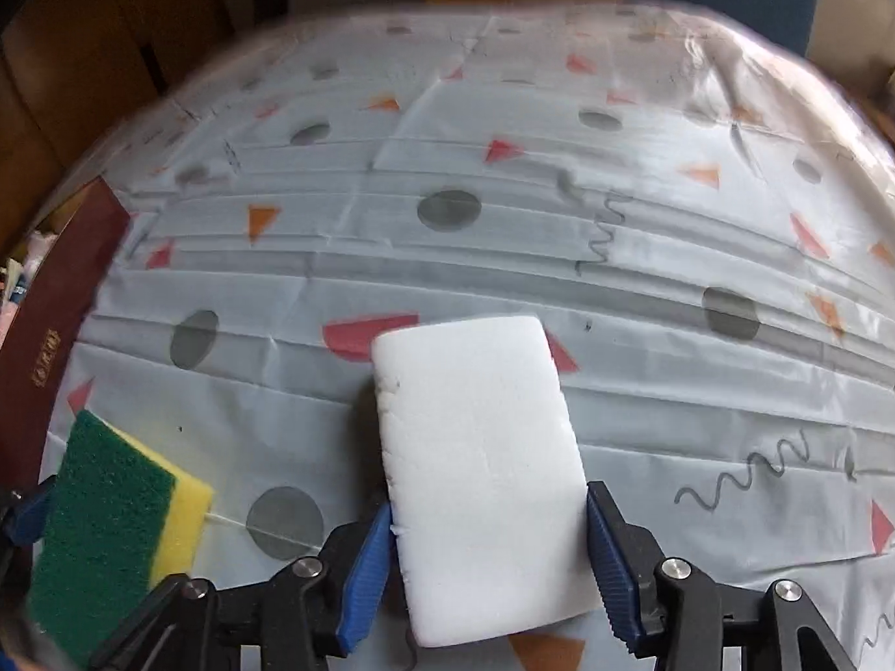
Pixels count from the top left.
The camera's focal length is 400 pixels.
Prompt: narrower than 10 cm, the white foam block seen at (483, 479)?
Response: yes

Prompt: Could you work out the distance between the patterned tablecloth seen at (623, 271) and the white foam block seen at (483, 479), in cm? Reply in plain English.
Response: The 3D distance between the patterned tablecloth seen at (623, 271) and the white foam block seen at (483, 479) comes to 11 cm.

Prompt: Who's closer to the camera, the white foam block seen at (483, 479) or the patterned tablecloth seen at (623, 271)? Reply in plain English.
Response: Checking the white foam block seen at (483, 479) against the patterned tablecloth seen at (623, 271), the one with less depth is the white foam block.

